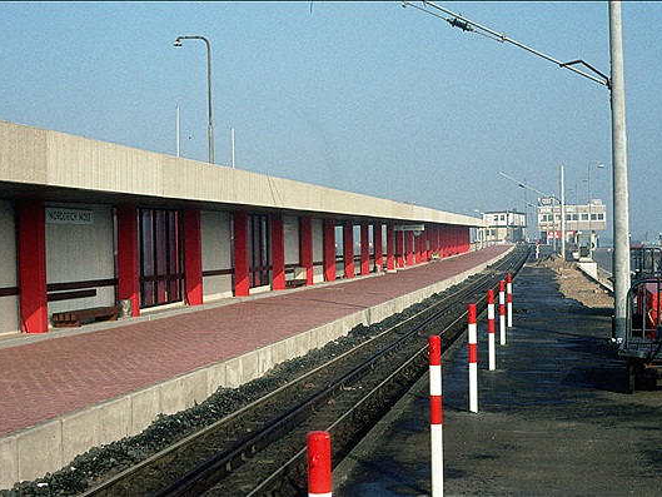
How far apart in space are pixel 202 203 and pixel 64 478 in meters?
14.7

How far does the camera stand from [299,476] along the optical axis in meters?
8.63

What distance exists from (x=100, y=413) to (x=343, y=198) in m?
26.5

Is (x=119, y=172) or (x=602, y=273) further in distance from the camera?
(x=602, y=273)

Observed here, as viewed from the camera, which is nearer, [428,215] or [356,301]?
[356,301]

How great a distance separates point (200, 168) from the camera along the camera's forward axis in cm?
1987

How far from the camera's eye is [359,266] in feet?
166

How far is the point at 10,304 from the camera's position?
7.10 metres

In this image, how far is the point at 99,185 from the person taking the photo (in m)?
13.5

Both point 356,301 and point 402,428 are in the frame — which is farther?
point 356,301

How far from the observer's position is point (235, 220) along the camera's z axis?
28701 millimetres

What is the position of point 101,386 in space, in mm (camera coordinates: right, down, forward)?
(-2533, 1523, 9959)

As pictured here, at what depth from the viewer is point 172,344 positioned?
1572 centimetres

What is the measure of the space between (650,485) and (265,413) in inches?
234

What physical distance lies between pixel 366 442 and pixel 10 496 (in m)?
4.47

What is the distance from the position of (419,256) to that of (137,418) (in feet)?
200

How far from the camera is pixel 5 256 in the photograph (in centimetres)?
1115

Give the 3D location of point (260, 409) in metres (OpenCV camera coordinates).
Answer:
(-0.96, 2.21, 12.30)

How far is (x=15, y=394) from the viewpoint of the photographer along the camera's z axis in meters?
5.00

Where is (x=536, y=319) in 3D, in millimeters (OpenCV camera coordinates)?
(5538, 1925, 24301)

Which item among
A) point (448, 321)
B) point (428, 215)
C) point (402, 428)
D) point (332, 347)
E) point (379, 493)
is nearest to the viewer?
point (379, 493)

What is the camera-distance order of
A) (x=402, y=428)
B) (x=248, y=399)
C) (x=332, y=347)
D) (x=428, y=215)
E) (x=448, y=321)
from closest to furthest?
(x=402, y=428) < (x=248, y=399) < (x=332, y=347) < (x=448, y=321) < (x=428, y=215)

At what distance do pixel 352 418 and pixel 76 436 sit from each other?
4.60 metres
